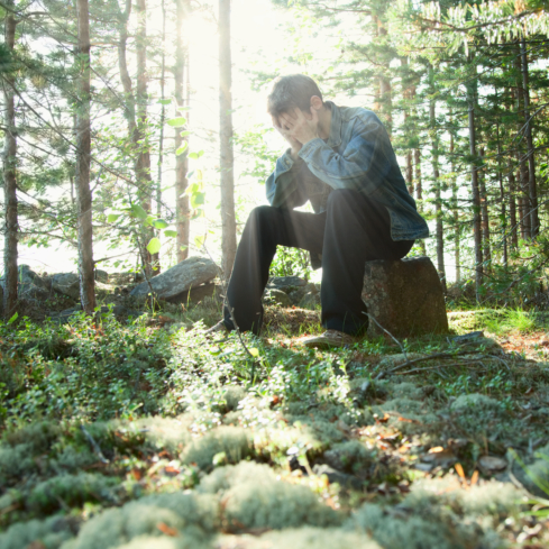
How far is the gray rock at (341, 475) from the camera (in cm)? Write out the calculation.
Endpoints: (313, 467), (363, 487)
Real span ≈ 16.0 cm
Span in the image = √((363 − 313)² + (487 − 467)²) = 54 px
Focal length ≈ 500 px
Distance from the camera = focal length × real span / span in the image = 500 × 16.0 / 54 = 148.1 cm
